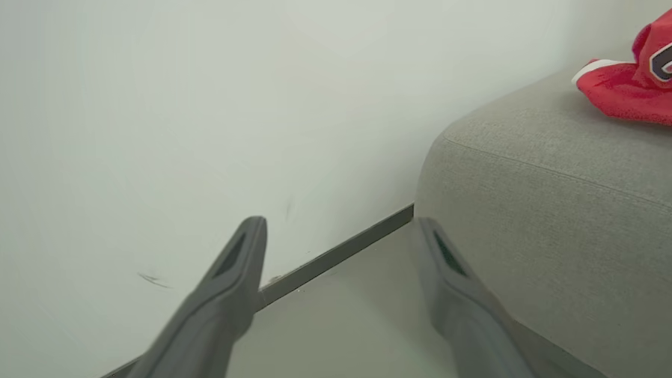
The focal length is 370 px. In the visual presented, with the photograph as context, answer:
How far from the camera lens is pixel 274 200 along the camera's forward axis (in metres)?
0.718

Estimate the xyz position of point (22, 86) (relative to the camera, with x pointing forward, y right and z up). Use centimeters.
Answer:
(45.5, -39.3, 12.9)

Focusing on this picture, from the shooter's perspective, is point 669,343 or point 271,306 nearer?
point 669,343

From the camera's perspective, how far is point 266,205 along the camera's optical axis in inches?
28.01

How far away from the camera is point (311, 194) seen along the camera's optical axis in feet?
2.508

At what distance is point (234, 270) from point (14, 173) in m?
0.561

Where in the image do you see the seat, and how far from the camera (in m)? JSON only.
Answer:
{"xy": [616, 216], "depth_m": 0.362}

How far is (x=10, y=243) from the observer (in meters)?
0.497

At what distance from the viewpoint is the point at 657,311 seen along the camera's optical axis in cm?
33.9

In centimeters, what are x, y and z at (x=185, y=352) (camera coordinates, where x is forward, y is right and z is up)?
(6.6, -2.8, -3.0)

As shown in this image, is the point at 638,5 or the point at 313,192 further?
the point at 638,5

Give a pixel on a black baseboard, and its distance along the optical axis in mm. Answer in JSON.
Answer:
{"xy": [331, 260], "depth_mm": 854}

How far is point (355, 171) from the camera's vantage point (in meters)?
0.810

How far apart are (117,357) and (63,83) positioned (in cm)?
46.8

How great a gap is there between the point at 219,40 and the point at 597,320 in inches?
24.93

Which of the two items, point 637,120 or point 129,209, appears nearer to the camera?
point 637,120

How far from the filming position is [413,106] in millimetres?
838

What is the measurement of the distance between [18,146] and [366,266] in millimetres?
657

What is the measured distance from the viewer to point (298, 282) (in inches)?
32.08
